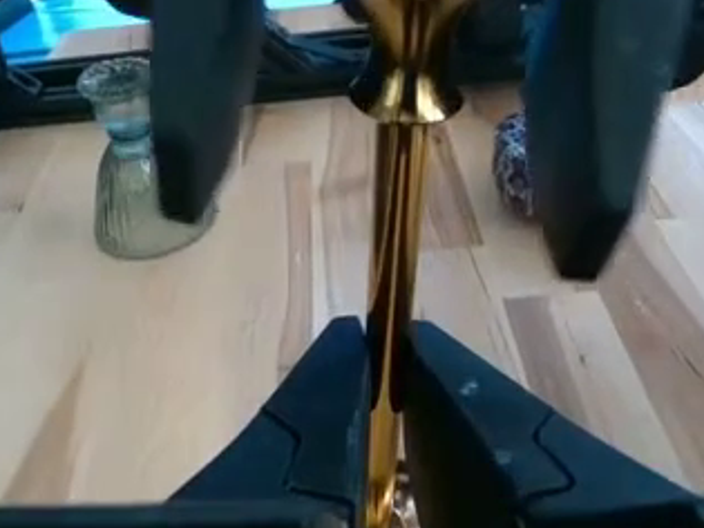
<question>Tell me how much more distant the point at column 126, row 218 is than the point at column 396, row 77. Report lengths in cm. Answer in JSON.</question>
<answer>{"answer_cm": 29.1}</answer>
<question>How far back from the point at column 135, row 341 is the point at column 320, row 92 along the optical axis? Report lengths in cm. Answer in JSON.</question>
<answer>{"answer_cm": 16.8}</answer>
<question>depth from camera for the point at column 184, row 14
Report lengths in cm. Answer in JSON.</question>
<answer>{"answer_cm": 7.3}</answer>
<question>Give the depth of the point at column 501, row 421 relative to the camera. Report lengths in cm. Answer in JSON.</question>
<answer>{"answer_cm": 7.3}</answer>
<question>Along the viewing direction, how far away is the point at column 591, row 10? Report lengths in cm. Answer in JSON.</question>
<answer>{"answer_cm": 7.6}</answer>
